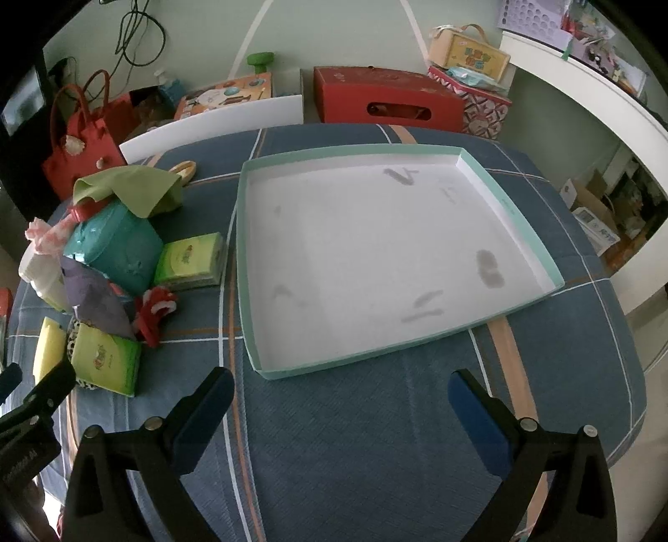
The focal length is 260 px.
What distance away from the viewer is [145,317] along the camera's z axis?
0.17m

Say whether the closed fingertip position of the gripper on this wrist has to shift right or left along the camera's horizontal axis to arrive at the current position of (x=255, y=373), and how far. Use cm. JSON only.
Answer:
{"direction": "left", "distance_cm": 6.1}

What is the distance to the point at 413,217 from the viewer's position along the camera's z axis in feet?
0.81

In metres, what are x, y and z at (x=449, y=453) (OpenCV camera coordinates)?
(0.081, 0.116, 0.149)

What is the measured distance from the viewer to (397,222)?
244 mm

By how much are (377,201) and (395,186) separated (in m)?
0.04

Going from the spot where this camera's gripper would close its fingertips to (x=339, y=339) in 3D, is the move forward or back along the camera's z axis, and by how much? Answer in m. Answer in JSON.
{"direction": "forward", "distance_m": 0.058}

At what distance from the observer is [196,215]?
0.816ft

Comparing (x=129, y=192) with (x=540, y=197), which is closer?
(x=129, y=192)

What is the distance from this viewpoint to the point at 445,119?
0.44 meters

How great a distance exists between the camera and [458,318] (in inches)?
7.77

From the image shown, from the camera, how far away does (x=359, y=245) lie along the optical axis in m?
0.23

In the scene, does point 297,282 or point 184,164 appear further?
point 184,164

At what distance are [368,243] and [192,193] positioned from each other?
9.04 inches

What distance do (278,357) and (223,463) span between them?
93 mm

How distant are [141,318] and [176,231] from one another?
0.12 meters

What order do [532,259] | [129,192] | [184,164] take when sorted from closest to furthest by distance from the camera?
1. [129,192]
2. [532,259]
3. [184,164]

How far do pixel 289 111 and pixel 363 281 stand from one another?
0.38 m

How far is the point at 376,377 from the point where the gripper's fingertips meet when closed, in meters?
0.06

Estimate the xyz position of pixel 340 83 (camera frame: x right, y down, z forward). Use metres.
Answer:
(0.004, -0.420, 0.382)

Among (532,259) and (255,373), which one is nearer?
(255,373)

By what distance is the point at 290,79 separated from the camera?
510 millimetres

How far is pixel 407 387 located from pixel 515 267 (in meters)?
0.17

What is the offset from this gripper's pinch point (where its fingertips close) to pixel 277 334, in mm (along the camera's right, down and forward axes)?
(-46, -6, 58)

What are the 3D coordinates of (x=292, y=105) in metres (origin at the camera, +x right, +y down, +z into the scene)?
(-0.082, -0.339, 0.364)

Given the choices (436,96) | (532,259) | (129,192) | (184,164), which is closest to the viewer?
(129,192)

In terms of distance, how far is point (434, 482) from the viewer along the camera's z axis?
0.14 metres
